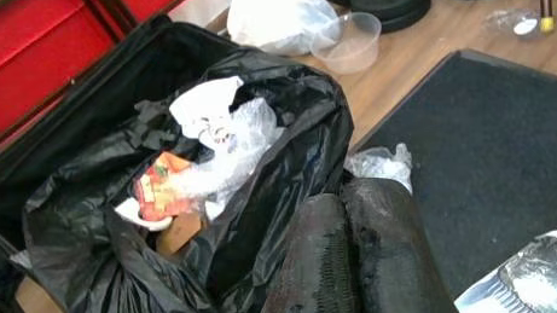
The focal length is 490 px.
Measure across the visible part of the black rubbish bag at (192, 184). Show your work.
Real size ~ 49.3 cm
Endpoints: (62, 308), (314, 70)
Size in pixels = sqrt((314 - 62)**2 + (308 - 70)**2) = 347 px
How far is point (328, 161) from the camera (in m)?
0.776
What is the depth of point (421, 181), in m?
0.863
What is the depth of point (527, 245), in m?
0.668
